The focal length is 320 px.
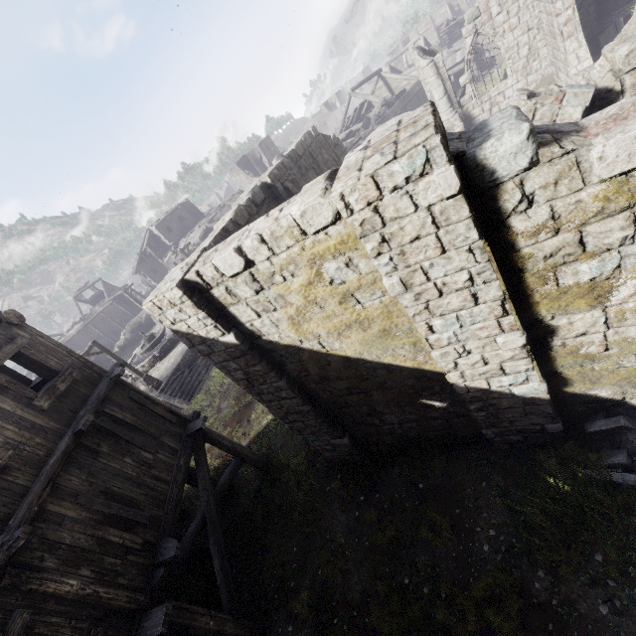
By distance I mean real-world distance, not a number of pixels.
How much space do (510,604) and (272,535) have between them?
272 inches

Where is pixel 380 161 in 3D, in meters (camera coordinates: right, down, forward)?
(0.68, -1.71, 3.48)

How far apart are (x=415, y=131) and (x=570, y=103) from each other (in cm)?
551

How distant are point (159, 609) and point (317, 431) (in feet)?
15.1

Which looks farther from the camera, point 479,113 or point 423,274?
point 479,113

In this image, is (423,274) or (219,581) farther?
(219,581)

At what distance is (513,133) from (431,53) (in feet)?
66.2

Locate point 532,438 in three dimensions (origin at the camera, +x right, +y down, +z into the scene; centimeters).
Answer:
(429, 242, 636)

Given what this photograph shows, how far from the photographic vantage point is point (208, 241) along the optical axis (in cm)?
691

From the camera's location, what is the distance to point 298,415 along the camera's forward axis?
8117 mm

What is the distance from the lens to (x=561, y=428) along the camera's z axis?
5898mm

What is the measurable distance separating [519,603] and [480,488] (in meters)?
1.90

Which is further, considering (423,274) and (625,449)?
(625,449)

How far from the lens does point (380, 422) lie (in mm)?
7965

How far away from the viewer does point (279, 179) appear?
9.50 m

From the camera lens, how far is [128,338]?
41125 mm

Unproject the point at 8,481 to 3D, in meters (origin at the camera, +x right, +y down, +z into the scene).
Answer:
(-5.58, 2.95, 5.73)

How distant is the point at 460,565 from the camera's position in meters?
6.14

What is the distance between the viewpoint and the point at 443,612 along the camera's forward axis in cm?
578

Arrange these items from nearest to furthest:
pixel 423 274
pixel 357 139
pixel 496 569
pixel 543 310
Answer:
1. pixel 423 274
2. pixel 543 310
3. pixel 496 569
4. pixel 357 139

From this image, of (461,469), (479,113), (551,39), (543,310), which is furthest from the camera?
(479,113)

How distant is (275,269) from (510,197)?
3331 mm

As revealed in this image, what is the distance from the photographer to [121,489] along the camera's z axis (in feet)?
23.6
